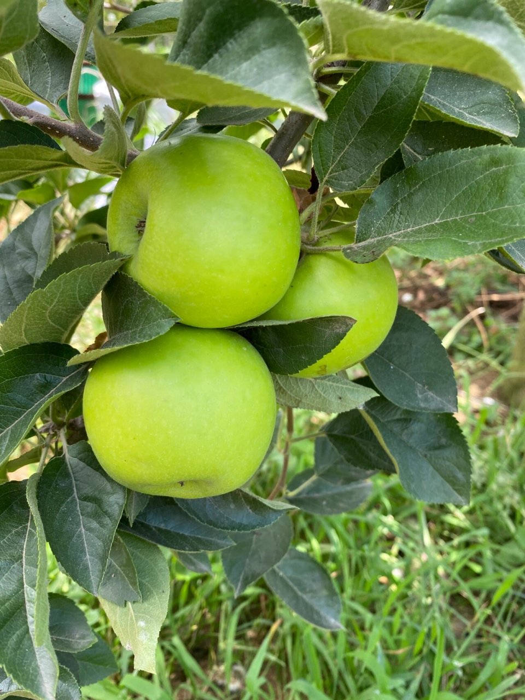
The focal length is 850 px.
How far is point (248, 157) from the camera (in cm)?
33.0
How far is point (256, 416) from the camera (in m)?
0.35
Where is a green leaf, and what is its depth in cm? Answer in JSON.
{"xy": [225, 61], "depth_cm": 27.4}
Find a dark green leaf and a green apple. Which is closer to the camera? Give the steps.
Dark green leaf: pixel (80, 513), depth ≈ 37.3 cm
Green apple: pixel (207, 228), depth ≈ 31.7 cm
Comparison: 31.7 < 37.3
Closer: green apple
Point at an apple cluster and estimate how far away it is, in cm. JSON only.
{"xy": [213, 289], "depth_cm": 32.6}
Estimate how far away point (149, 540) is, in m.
0.44
